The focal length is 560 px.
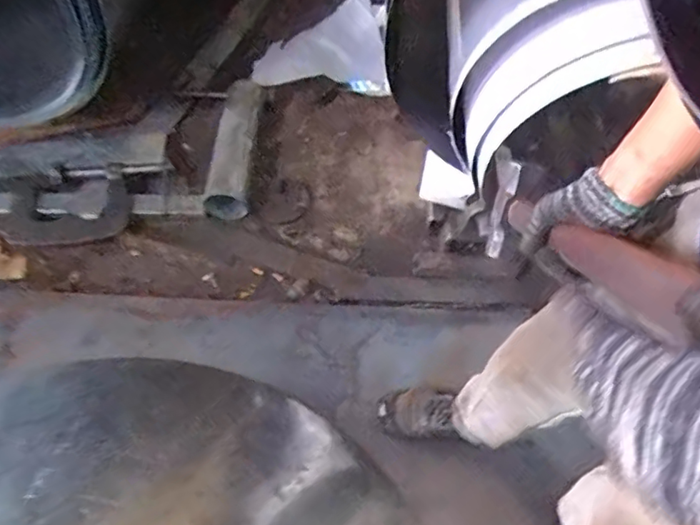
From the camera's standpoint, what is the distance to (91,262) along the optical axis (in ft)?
4.586

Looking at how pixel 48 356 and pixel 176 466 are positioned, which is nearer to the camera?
pixel 176 466

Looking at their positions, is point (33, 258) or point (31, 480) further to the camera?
point (33, 258)

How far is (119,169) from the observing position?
147.2cm

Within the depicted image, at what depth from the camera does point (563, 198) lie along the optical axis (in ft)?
2.065

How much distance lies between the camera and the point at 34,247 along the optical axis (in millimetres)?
1396

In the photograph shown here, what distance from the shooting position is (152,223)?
1454mm

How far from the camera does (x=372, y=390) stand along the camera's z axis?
1.273 metres

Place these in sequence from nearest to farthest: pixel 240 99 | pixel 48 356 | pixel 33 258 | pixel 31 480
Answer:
pixel 31 480
pixel 48 356
pixel 33 258
pixel 240 99

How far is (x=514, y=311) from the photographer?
136.3 cm

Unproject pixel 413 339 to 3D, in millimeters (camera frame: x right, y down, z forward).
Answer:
(152, 184, 1337)

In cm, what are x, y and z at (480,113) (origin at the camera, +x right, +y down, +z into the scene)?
(25.8, -29.3, 110.9)

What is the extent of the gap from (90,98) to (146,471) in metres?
1.110

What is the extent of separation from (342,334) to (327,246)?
0.921 ft

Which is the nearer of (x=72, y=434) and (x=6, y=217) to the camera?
(x=72, y=434)

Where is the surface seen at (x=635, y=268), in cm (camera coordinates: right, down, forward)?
(28.7, 0.6, 56.3)

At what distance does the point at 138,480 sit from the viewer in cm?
101.0

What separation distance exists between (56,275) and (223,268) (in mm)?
397

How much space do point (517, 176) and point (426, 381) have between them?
0.583 m

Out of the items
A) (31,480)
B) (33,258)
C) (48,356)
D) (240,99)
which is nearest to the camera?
(31,480)

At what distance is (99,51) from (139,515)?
1.306 metres

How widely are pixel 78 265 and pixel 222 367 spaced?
0.470m

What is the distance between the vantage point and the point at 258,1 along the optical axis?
2014 mm
